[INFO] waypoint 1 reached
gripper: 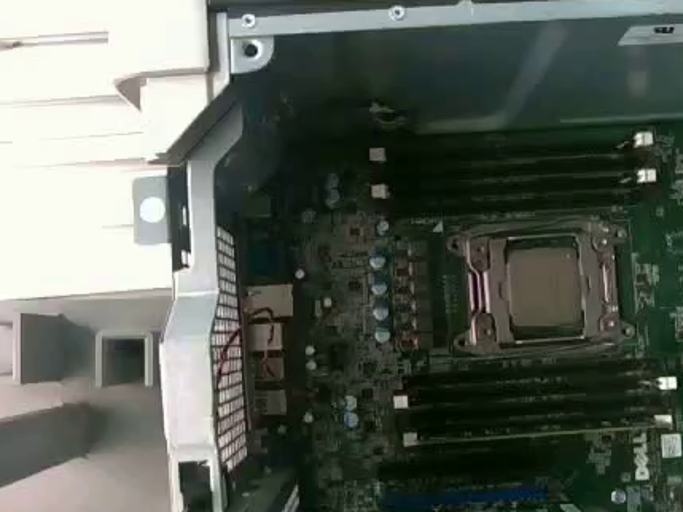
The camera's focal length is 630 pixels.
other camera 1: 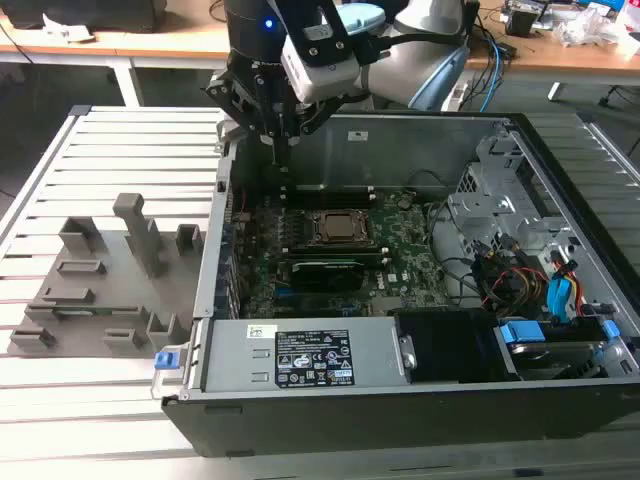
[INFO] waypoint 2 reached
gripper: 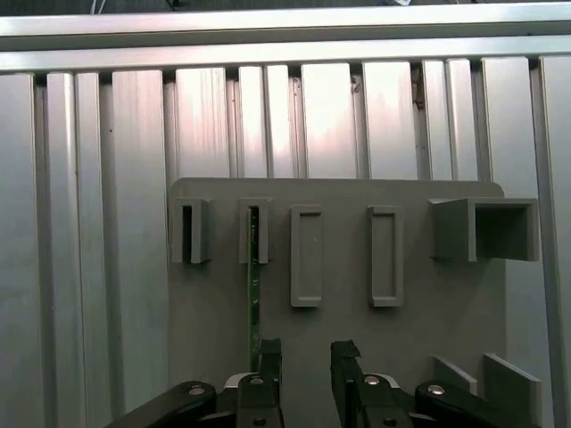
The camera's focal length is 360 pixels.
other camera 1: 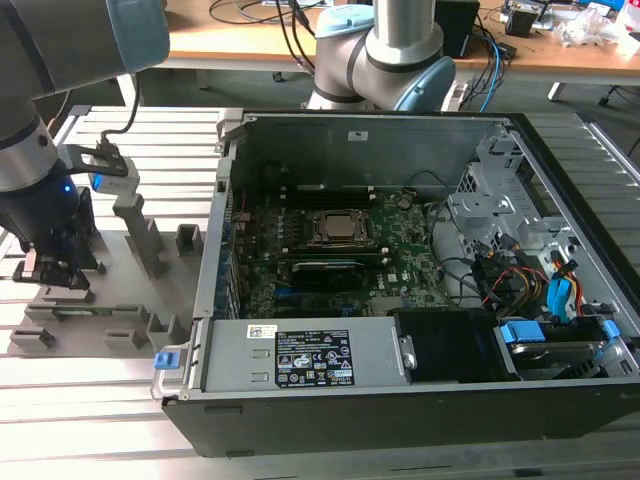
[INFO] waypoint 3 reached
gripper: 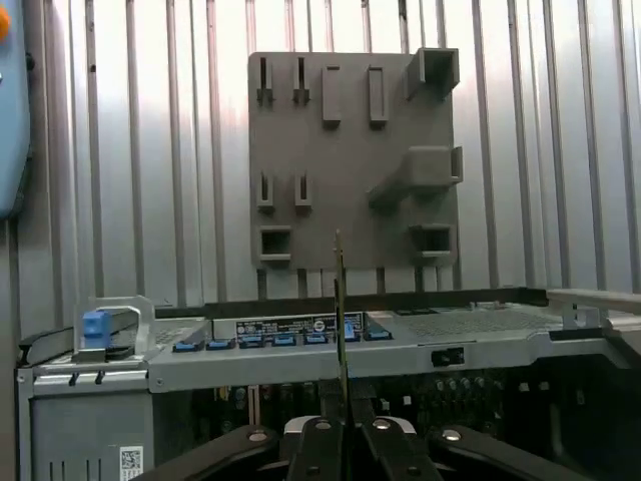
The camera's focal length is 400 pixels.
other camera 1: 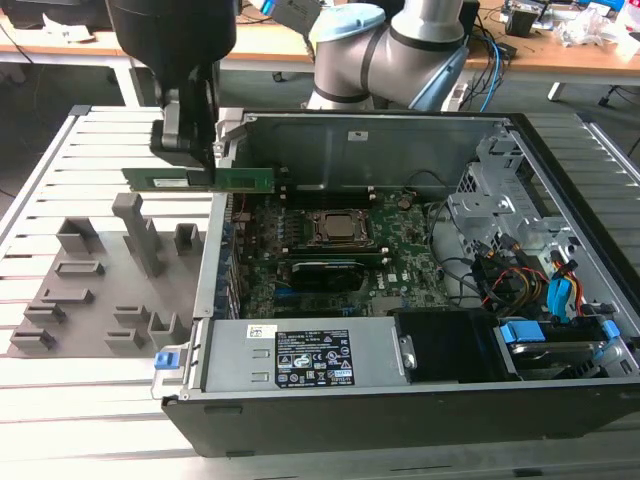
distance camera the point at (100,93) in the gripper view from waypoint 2 0.22 metres
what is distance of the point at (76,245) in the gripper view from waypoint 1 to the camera 0.39 metres
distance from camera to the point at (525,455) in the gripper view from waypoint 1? 0.34 metres
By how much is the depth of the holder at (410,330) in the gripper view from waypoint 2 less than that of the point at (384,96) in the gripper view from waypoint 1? 0.10 metres
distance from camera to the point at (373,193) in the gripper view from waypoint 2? 0.22 metres
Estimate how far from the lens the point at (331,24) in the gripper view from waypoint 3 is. 0.41 metres
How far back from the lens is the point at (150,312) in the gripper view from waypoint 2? 0.21 metres
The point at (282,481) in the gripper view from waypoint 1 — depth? 0.30 metres
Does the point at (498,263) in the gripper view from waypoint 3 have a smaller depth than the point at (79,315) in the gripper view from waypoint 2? no
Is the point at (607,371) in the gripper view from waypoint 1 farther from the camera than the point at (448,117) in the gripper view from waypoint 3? no
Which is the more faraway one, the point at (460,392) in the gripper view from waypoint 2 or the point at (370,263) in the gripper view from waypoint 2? the point at (370,263) in the gripper view from waypoint 2
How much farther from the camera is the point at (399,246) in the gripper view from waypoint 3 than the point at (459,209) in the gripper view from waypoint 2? 0.21 metres
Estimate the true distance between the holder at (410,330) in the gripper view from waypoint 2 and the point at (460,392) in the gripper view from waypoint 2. 0.11 metres
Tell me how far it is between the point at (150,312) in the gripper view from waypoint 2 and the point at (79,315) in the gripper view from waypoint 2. 0.04 metres
